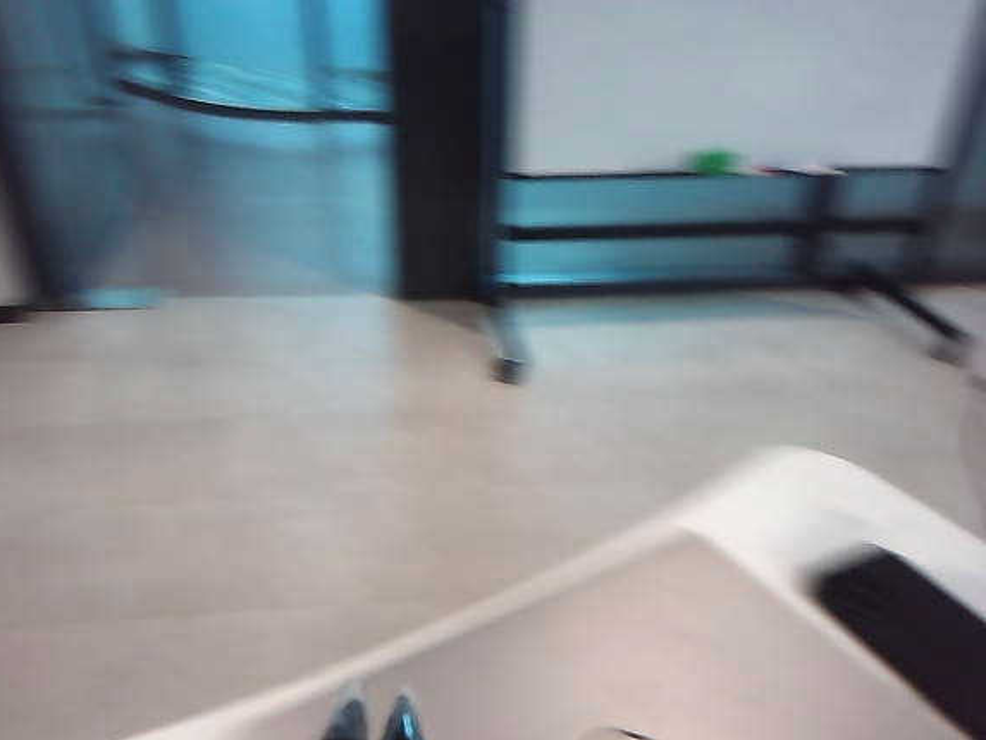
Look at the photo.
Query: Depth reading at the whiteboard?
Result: That's 193.2cm.
